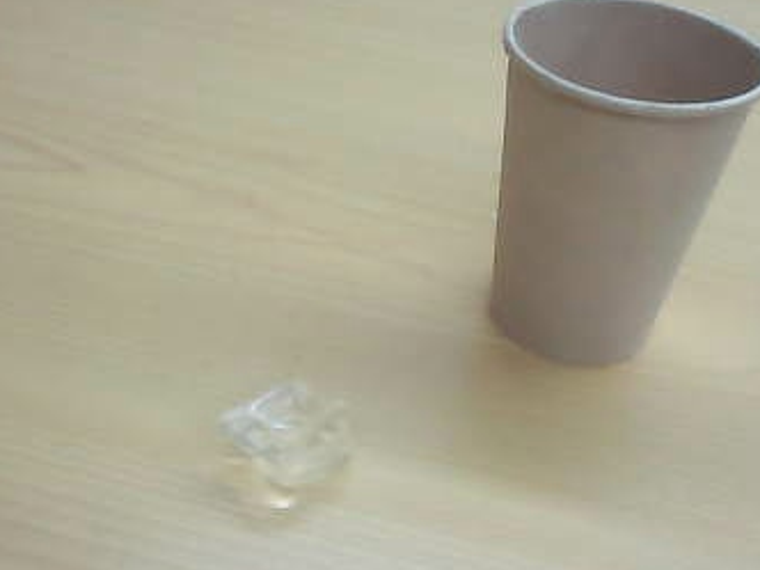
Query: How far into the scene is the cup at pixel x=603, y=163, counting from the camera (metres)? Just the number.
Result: 0.270
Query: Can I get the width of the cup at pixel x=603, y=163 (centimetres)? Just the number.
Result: 6.1
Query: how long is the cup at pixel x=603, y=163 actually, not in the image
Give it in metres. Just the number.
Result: 0.109
